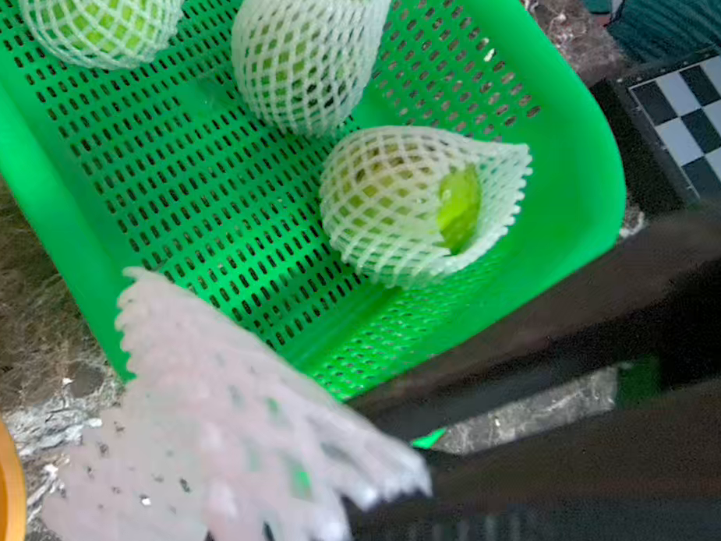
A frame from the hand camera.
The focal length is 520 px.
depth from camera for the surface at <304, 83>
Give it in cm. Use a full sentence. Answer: Relative to the camera, the surface at <304, 83> sits at a depth of 27cm.
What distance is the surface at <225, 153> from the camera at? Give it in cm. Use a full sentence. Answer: Seen from the camera, the surface at <225, 153> lies at a depth of 29cm.
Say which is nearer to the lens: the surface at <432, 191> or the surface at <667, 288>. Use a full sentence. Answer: From the camera's viewpoint, the closer of the surface at <432, 191> and the surface at <667, 288> is the surface at <667, 288>.
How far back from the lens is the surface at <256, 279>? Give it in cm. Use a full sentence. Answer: The range from the camera to the surface at <256, 279> is 28cm.
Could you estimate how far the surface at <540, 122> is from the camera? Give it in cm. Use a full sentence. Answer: From the lens, the surface at <540, 122> is about 30cm away.
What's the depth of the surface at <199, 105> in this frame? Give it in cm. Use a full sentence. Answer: The scene depth at the surface at <199, 105> is 29cm.
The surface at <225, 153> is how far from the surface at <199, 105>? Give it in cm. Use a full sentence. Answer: distance from the surface at <199, 105> to the surface at <225, 153> is roughly 3cm
